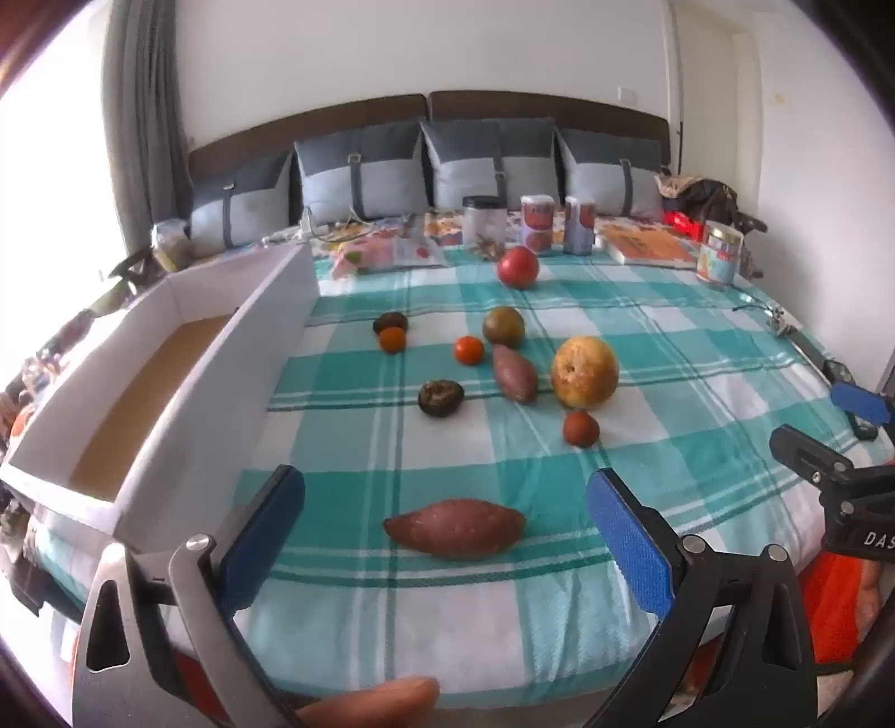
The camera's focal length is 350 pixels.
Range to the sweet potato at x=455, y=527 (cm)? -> Roughly 19.3 centimeters from the viewpoint.
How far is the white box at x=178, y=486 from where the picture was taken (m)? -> Looks like 0.172 meters.
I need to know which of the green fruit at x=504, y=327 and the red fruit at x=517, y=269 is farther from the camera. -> It would be the red fruit.
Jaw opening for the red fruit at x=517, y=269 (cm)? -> Close to 6.1 centimeters.
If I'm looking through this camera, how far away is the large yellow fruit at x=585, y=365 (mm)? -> 273 millimeters.
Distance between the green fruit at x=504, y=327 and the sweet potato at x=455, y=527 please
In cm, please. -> Roughly 23.5 centimeters.
